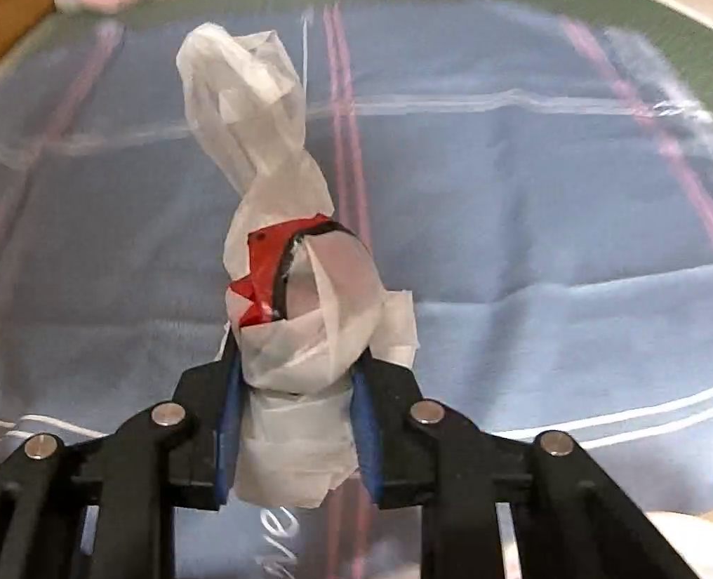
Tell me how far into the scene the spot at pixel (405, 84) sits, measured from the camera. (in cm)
40.5 cm
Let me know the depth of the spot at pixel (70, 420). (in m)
0.217 m
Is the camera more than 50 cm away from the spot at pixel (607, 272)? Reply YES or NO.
NO
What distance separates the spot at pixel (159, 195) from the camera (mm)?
331 mm
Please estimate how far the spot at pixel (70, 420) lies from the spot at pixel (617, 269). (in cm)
38.1 cm
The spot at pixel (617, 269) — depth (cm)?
27.6 cm
